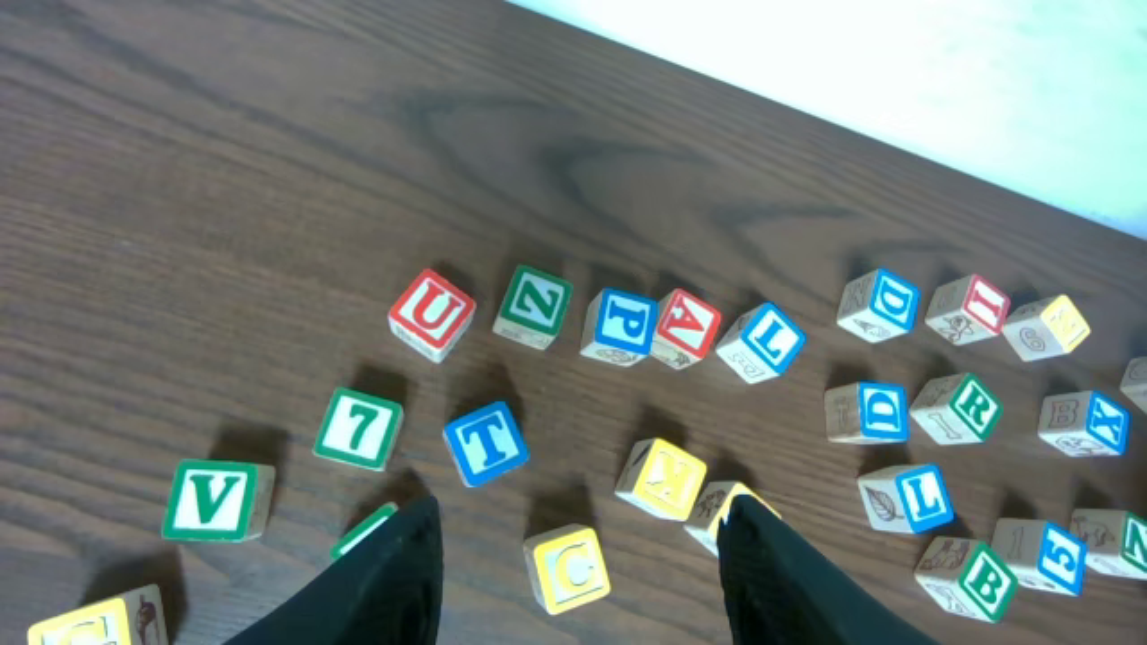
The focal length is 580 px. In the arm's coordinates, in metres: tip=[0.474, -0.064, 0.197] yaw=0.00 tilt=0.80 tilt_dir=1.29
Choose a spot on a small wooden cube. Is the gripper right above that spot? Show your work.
Small wooden cube: at (563, 552)
Going straight down, the gripper lands at: (463, 511)
Gap right in the image ≈ 0.042 m
Gap up in the image ≈ -0.016 m
Image right, in the arm's axes = (cos(yaw), sin(yaw)) = (cos(0.00), sin(0.00)) = (1.000, 0.000)
Image up, in the arm's axes = (-sin(yaw), cos(yaw)) = (0.000, 1.000)
Move = gap right * image right + gap up * image up = 0.042 * (1.000, 0.000) + (-0.016) * (0.000, 1.000) = (0.042, -0.016) m
New position = tip + move = (0.474, -0.064) + (0.042, -0.016) = (0.516, -0.080) m
Distance to move = sqrt(0.042^2 + (-0.016)^2) = 0.045 m
Lined up (within 0.02 m)? 0.045 >= 0.02, so no
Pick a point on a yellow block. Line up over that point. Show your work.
Yellow block: at (1061, 316)
Going straight down, the gripper lands at: (463, 511)
Gap right in the image ≈ 0.369 m
Gap up in the image ≈ 0.121 m
Image right, in the arm's axes = (cos(yaw), sin(yaw)) = (cos(0.00), sin(0.00)) = (1.000, 0.000)
Image up, in the arm's axes = (-sin(yaw), cos(yaw)) = (0.000, 1.000)
Move = gap right * image right + gap up * image up = 0.369 * (1.000, 0.000) + 0.121 * (0.000, 1.000) = (0.369, 0.121) m
New position = tip + move = (0.474, -0.064) + (0.369, 0.121) = (0.843, 0.057) m
Distance to move = sqrt(0.369^2 + 0.121^2) = 0.388 m
Lined up already (within 0.02 m)? 0.388 >= 0.02, so no
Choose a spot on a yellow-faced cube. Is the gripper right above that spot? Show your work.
Yellow-faced cube: at (664, 475)
Going straight down, the gripper lands at: (463, 511)
Gap right in the image ≈ 0.090 m
Gap up in the image ≈ 0.018 m
Image right, in the arm's axes = (cos(yaw), sin(yaw)) = (cos(0.00), sin(0.00)) = (1.000, 0.000)
Image up, in the arm's axes = (-sin(yaw), cos(yaw)) = (0.000, 1.000)
Move = gap right * image right + gap up * image up = 0.090 * (1.000, 0.000) + 0.018 * (0.000, 1.000) = (0.090, 0.018) m
New position = tip + move = (0.474, -0.064) + (0.090, 0.018) = (0.564, -0.046) m
Distance to move = sqrt(0.090^2 + 0.018^2) = 0.092 m
Lined up (within 0.02 m)? 0.092 >= 0.02, so no
